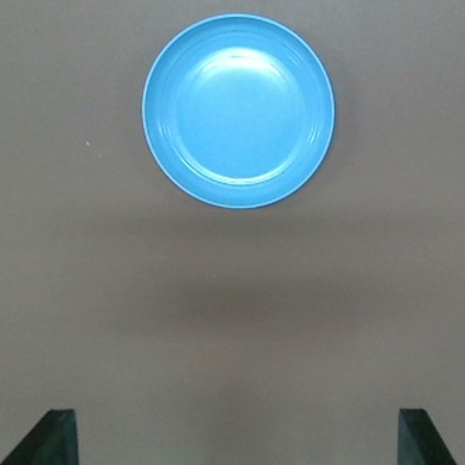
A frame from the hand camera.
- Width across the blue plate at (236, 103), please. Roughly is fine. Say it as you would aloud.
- Twenty centimetres
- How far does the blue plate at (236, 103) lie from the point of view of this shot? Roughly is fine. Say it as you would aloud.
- Fifty-seven centimetres
